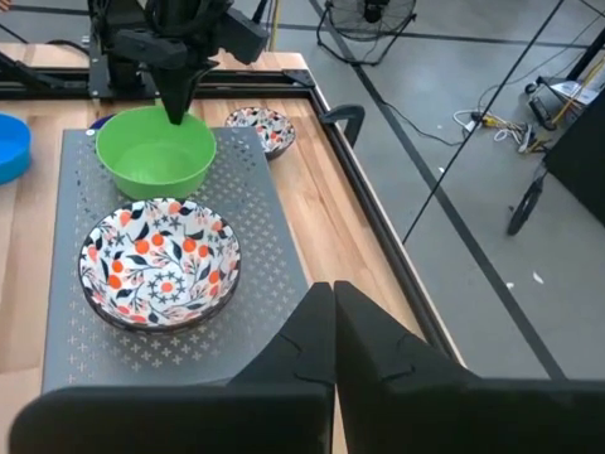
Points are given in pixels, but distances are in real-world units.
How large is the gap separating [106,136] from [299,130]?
1.466 feet

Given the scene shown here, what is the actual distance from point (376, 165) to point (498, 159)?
81.4cm

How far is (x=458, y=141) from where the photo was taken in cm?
246.0

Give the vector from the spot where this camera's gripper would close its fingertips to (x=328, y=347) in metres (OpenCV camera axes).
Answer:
(-0.004, 0.001, -0.040)

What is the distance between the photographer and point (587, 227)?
2169 millimetres

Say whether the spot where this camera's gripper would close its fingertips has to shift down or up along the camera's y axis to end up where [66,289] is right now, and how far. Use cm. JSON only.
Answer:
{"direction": "down", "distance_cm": 3.5}

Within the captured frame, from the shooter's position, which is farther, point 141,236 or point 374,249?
point 374,249

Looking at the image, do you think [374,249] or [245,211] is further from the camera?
[374,249]

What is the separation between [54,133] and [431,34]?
3430 mm

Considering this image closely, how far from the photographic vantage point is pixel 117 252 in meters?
0.335

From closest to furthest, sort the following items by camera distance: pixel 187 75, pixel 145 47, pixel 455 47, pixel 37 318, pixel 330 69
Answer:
1. pixel 145 47
2. pixel 187 75
3. pixel 37 318
4. pixel 330 69
5. pixel 455 47

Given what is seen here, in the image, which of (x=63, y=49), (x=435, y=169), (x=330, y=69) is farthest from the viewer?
(x=330, y=69)

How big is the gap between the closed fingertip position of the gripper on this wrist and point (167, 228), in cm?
27.7

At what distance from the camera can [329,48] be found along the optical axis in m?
2.893

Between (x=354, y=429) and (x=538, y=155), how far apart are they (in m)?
2.882

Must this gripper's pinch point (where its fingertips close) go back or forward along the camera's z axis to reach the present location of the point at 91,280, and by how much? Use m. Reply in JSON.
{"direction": "forward", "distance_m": 0.184}

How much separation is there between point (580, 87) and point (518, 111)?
411 mm

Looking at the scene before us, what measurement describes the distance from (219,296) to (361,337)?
247 millimetres

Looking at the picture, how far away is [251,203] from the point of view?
0.459 meters

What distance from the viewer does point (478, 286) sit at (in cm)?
174.2

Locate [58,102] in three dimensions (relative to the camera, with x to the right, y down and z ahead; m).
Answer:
(-0.434, -0.221, 0.715)

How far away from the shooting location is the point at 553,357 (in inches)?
62.91

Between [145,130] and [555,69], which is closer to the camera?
[145,130]

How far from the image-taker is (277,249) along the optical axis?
427mm

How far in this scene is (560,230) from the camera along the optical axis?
6.935 feet

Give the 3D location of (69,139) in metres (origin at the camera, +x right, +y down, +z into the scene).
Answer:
(-0.264, -0.099, 0.457)

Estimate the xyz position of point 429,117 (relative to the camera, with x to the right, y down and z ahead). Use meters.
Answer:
(0.788, -0.679, 2.565)
